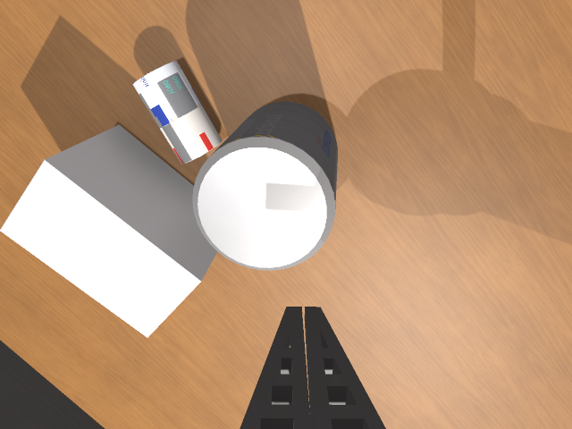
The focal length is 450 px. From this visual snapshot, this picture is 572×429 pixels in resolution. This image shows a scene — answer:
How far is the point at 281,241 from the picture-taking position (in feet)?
0.760

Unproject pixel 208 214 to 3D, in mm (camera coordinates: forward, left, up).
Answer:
(231, 40, 0)

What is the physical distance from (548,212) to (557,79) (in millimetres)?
93

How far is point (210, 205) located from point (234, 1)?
5.79 inches

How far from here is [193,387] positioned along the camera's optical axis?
43.0 cm

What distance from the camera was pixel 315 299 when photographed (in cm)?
37.4

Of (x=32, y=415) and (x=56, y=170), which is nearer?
(x=56, y=170)

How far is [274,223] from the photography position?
8.98 inches

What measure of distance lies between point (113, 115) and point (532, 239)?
322mm

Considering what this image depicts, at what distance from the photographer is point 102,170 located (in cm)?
28.0

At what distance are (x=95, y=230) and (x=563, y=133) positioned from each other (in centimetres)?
30.6

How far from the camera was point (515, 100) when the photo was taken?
0.294 metres

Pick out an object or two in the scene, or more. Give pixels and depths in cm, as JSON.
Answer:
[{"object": "can", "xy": [270, 189], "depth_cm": 22.1}, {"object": "battery", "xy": [178, 112], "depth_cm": 29.1}, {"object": "block", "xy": [115, 227], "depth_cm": 26.1}]

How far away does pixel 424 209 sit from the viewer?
0.331m

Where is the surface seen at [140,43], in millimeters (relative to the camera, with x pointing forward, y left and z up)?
(308, 100, 118)

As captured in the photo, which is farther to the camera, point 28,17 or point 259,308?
point 259,308

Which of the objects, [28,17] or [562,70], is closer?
[562,70]

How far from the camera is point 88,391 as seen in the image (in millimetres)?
450
